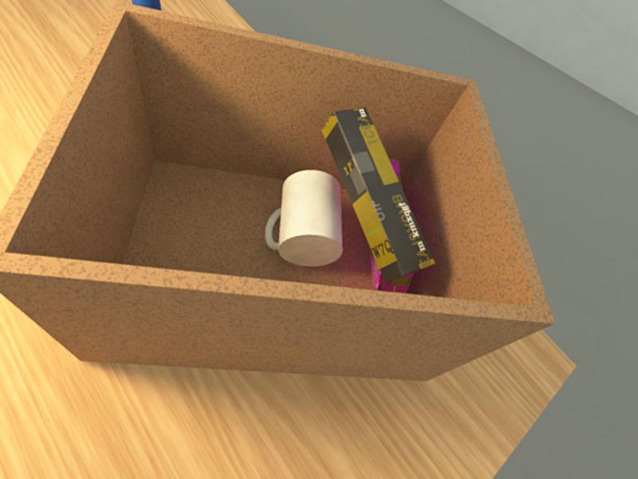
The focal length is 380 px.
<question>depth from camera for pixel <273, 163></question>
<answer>Around 0.563 m.</answer>
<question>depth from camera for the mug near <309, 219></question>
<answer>Around 0.451 m.</answer>
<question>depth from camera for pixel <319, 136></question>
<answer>Around 0.518 m.</answer>
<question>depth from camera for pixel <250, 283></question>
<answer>Around 0.261 m.</answer>
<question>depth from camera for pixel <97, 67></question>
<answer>Around 0.333 m.</answer>
